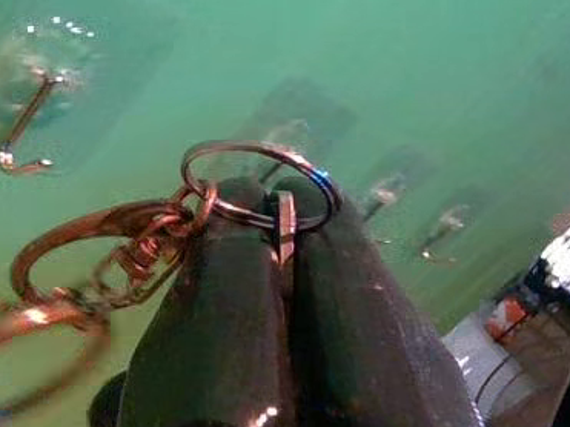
estimated 3D distance, the spot at pixel (363,311) to the spot at pixel (452,386) - 0.4 inches.
front-most of the spot at pixel (168,215), the spot at pixel (380,194) - The spot at pixel (168,215).
the spot at pixel (337,195) range from camera - 3.6 inches.
depth at the spot at pixel (363,311) - 2.7 inches.
measured depth of the spot at pixel (452,386) - 2.6 inches.
the spot at pixel (358,272) camera depth - 2.9 inches.
